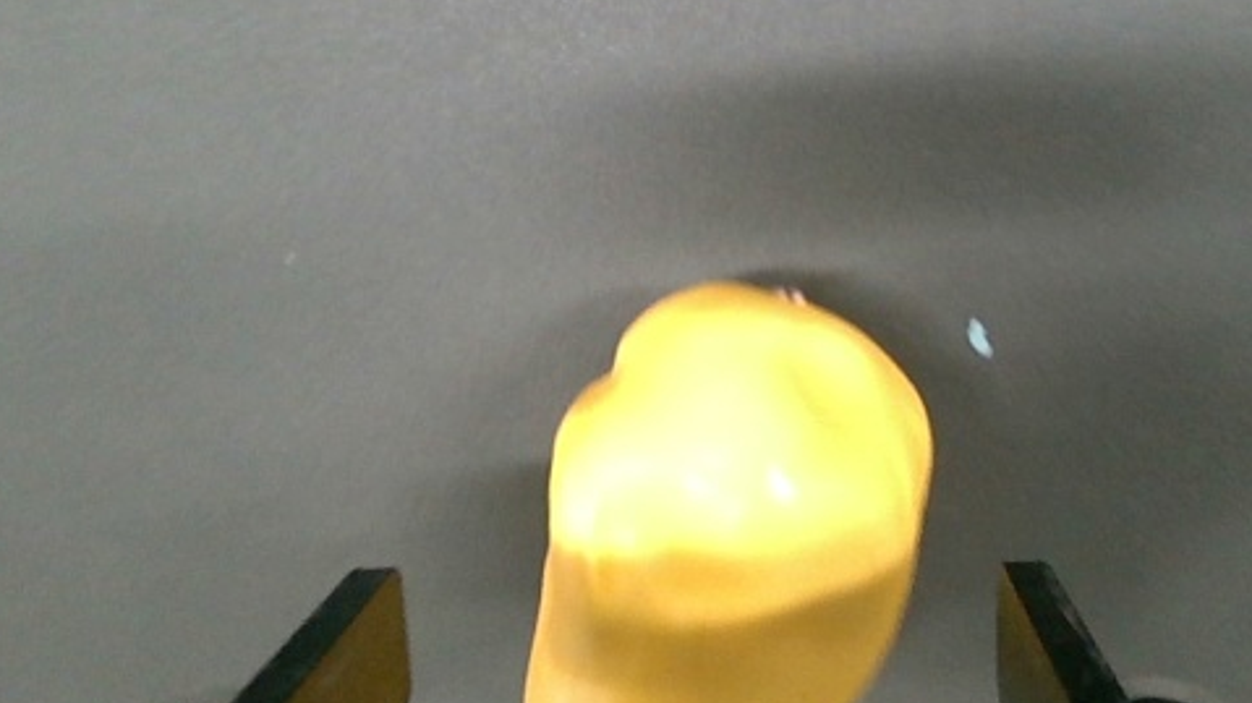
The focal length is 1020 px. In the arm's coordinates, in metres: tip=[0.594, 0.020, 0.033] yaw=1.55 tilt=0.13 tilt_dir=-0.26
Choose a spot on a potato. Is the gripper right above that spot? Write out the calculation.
Potato: pixel (733, 555)
Going straight down, the gripper lands at: (705, 632)
Offset right in the image ~ 0.007 m
Offset up in the image ~ 0.021 m
Image right, in the arm's axes = (cos(yaw), sin(yaw)) = (cos(1.55), sin(1.55)) = (0.021, 1.000)
Image up, in the arm's axes = (-sin(yaw), cos(yaw)) = (-1.000, 0.021)
Move = offset right * image right + offset up * image up = 0.007 * (0.021, 1.000) + 0.021 * (-1.000, 0.021) = (-0.021, 0.007) m
New position = tip + move = (0.594, 0.020) + (-0.021, 0.007) = (0.573, 0.027) m
Length of the move = sqrt((-0.021)**2 + 0.007**2) = 0.022 m
Lined up (within 0.02 m)? 0.022 >= 0.02, so no
